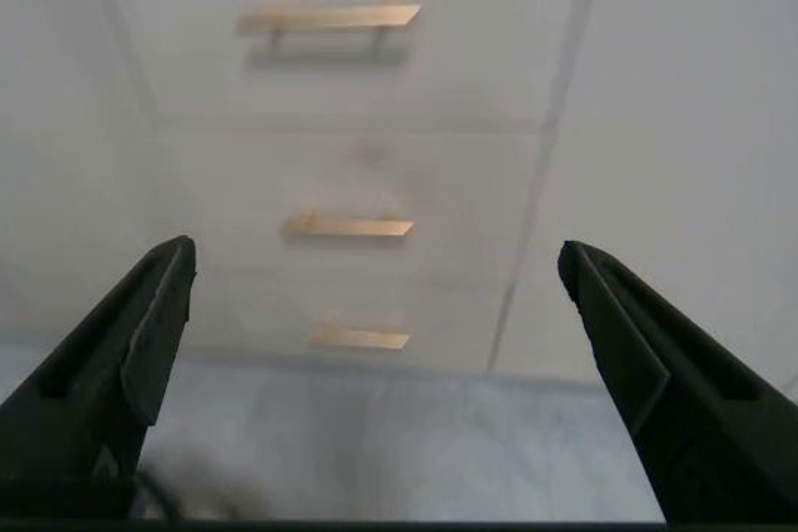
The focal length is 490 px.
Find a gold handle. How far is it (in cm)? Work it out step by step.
Pixel: (315, 226)
Edge pixels: (286, 222), (408, 229)
Size in pixels = √((408 − 286)² + (229 − 222)²) = 122 px
Physical size ≈ 15.0 cm
Depth = focal length × physical size ÷ size in pixels = 490 × 15.0 ÷ 122 = 60.2 cm
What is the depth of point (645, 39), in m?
0.39
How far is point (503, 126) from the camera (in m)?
0.46
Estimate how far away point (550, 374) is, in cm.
79.5
